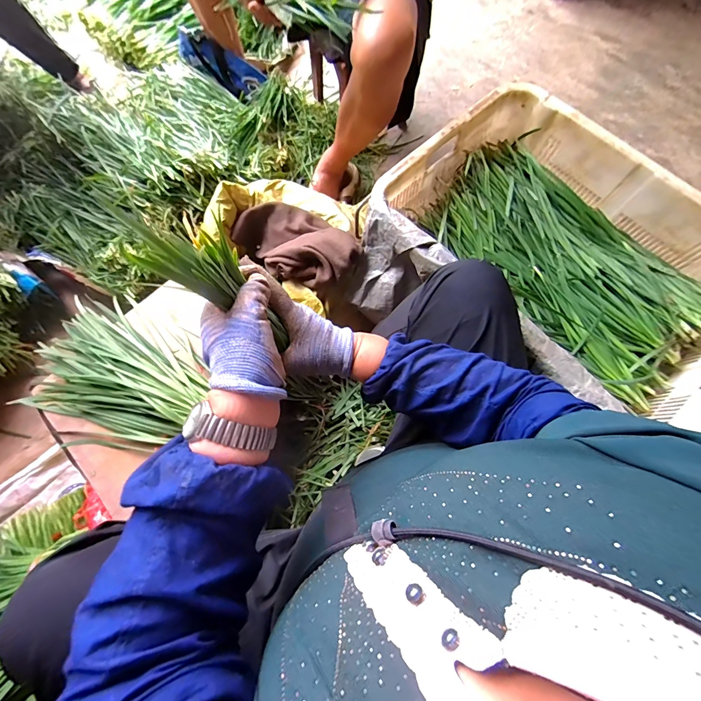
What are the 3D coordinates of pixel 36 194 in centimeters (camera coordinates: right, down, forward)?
(-90.3, -44.8, 97.5)

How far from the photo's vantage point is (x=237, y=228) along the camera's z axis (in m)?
0.74

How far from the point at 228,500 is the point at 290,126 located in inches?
45.11

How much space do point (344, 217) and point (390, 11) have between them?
35.5 cm

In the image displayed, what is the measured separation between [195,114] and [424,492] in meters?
1.23

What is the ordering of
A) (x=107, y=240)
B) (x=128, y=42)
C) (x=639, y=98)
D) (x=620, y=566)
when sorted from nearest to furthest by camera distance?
(x=620, y=566)
(x=107, y=240)
(x=128, y=42)
(x=639, y=98)

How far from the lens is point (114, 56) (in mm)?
1249

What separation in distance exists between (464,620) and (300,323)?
0.29 meters

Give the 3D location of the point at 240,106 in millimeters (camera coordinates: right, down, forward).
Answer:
(-344, -765, 1062)

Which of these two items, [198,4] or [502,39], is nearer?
[198,4]

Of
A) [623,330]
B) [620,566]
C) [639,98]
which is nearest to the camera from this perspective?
[620,566]

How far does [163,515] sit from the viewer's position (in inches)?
9.56

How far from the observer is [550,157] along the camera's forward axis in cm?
79.2

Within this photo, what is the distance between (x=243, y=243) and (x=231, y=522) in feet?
2.13

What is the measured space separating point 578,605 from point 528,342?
42.4 cm

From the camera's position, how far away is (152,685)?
21.1 cm

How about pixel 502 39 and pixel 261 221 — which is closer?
pixel 261 221

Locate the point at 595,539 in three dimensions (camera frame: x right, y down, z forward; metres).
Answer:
(0.136, 0.105, 0.189)

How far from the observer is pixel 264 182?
0.83m

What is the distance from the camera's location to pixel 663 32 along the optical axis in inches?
57.58

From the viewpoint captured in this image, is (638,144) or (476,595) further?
(638,144)

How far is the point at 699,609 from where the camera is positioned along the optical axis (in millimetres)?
153

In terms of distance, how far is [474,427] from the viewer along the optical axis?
370mm
